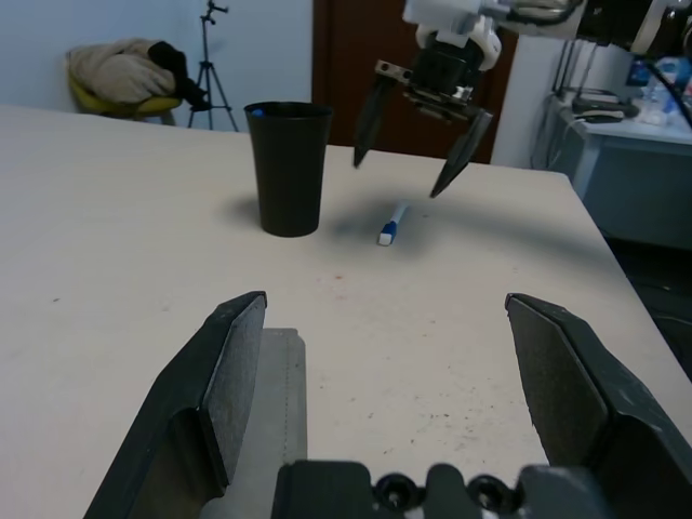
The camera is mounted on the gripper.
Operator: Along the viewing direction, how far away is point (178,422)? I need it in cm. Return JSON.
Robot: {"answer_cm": 7.4}
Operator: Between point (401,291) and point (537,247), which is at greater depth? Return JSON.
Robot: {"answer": "point (537,247)"}
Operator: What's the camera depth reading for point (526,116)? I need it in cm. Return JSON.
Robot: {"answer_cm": 192.1}
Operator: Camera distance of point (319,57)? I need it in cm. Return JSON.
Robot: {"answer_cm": 203.2}
